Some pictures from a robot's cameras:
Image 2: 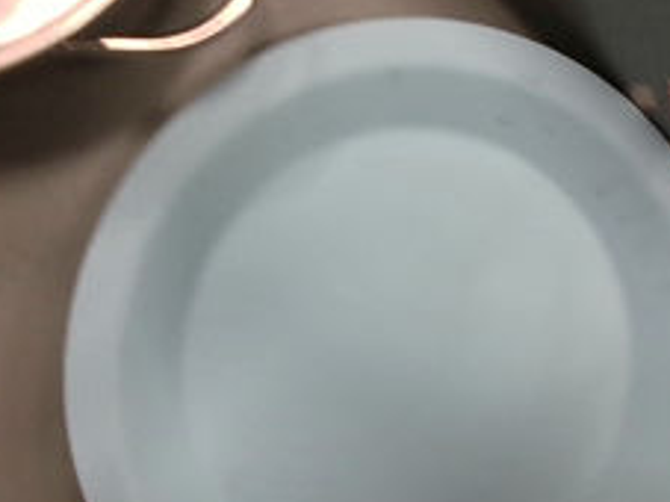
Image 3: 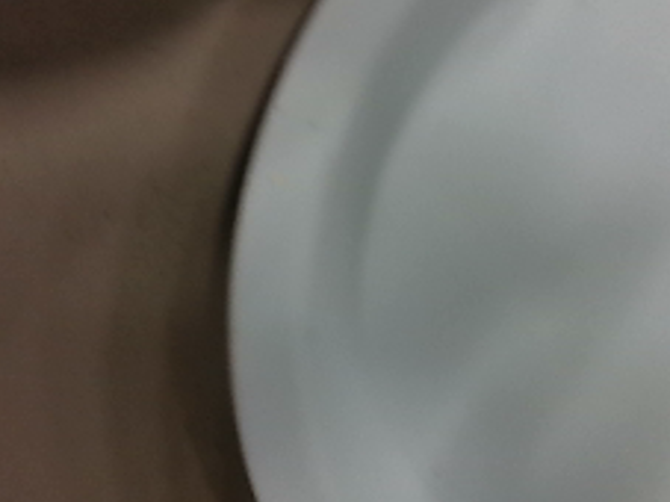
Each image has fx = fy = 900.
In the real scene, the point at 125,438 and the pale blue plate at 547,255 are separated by 75 mm, point to point.
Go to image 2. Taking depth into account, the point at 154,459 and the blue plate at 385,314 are 64 mm apart.
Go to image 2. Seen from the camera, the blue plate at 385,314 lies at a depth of 225 mm.
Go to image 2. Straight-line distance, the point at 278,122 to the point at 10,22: 63 mm.
